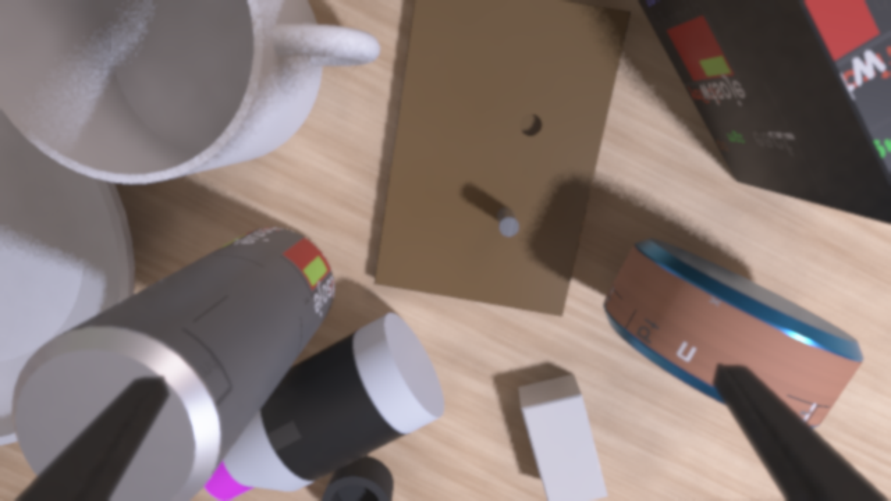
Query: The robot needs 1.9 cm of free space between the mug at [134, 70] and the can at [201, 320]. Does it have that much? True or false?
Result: True.
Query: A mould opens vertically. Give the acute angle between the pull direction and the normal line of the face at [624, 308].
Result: 75 degrees.
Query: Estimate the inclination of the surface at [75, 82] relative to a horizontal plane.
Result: 90 degrees.
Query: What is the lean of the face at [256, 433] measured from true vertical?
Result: 59 degrees.
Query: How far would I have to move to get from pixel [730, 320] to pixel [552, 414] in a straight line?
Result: 9.9 cm.
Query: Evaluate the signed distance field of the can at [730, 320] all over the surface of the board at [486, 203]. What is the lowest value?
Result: 1.9 cm.
